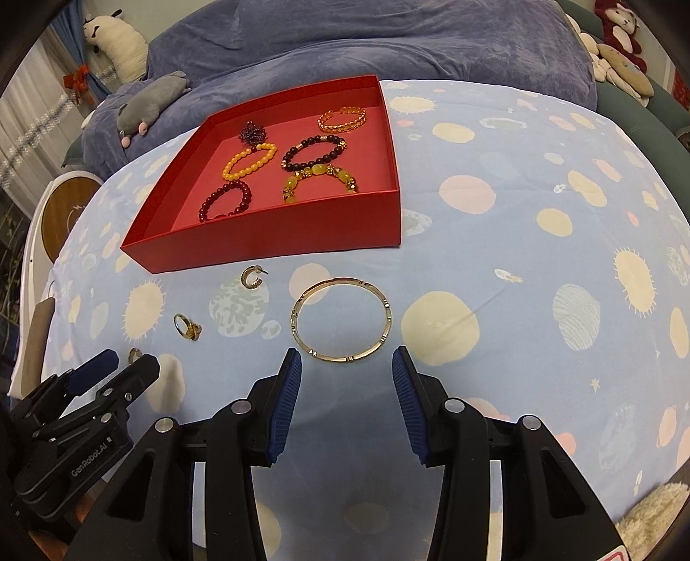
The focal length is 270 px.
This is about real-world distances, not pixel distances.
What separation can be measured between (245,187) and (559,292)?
28.1 centimetres

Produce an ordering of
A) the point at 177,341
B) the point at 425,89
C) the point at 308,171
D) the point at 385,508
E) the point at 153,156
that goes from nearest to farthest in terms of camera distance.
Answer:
the point at 385,508 < the point at 177,341 < the point at 308,171 < the point at 425,89 < the point at 153,156

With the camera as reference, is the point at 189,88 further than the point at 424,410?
Yes

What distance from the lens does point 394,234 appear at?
0.543 feet

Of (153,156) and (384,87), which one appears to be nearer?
(384,87)

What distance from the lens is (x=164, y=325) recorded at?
185mm

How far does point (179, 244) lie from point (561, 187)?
338 mm

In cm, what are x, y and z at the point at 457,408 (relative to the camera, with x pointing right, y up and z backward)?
(3.5, -3.8, -7.4)

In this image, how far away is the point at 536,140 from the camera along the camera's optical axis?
21.6 cm

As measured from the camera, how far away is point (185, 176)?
10.12 inches

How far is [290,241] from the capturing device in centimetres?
17.4

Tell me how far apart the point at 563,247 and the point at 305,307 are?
0.20 m

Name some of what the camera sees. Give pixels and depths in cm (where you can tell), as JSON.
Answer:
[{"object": "gold ring", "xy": [188, 328]}, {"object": "red tray", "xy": [276, 235], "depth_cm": 16.9}, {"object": "thin gold bangle", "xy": [341, 319]}]

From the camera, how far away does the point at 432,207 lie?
18.9 cm

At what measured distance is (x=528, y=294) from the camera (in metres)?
0.14

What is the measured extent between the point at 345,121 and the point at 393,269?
0.22 meters

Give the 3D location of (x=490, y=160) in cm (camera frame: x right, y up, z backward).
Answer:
(13.8, 12.4, -20.7)

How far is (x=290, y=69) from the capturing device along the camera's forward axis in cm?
63.6
